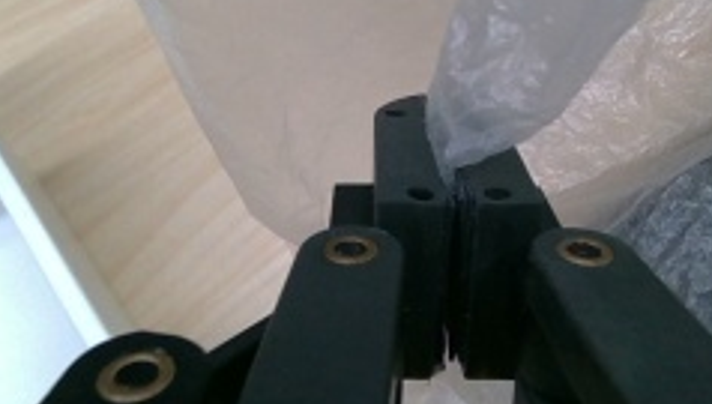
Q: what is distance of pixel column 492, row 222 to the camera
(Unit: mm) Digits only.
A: 83
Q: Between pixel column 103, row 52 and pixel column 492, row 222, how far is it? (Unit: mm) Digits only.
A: 237
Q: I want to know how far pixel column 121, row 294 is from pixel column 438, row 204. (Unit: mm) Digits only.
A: 164
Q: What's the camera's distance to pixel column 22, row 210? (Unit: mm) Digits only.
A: 144
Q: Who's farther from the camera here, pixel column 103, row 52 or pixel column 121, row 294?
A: pixel column 103, row 52
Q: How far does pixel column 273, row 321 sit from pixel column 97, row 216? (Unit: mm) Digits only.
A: 189
